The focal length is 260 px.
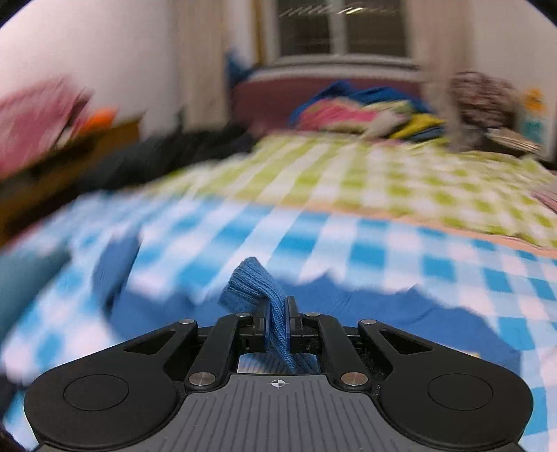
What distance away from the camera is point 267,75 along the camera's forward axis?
76.55 inches

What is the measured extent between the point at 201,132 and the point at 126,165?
1.026 ft

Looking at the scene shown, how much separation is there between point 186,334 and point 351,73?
2179 millimetres

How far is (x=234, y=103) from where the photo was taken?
2066 mm

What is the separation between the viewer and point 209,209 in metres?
0.520

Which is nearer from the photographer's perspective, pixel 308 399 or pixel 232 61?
pixel 308 399

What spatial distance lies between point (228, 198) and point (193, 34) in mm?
2193

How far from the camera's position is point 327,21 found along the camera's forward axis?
5.447 feet

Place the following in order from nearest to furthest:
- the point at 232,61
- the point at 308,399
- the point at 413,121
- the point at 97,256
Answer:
the point at 308,399 → the point at 97,256 → the point at 413,121 → the point at 232,61

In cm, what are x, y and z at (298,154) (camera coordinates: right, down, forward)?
(6.3, -28.4, 83.3)

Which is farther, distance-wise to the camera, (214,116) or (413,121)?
(214,116)

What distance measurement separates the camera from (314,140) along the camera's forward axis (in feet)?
3.351

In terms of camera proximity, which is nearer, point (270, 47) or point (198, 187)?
point (198, 187)

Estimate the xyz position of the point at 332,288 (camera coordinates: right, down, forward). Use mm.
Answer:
(62, 57, 298)

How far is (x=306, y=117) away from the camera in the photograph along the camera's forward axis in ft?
5.464

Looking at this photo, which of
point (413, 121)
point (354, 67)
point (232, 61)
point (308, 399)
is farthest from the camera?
point (232, 61)

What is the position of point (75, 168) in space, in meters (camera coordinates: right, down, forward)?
(-0.984, -0.348, 0.933)

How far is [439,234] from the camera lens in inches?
15.63

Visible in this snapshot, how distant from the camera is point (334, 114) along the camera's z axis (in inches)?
59.32

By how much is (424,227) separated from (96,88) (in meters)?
2.100

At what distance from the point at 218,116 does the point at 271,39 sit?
925 millimetres

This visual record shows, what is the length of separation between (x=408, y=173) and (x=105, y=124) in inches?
62.12

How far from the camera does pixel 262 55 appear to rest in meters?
1.944
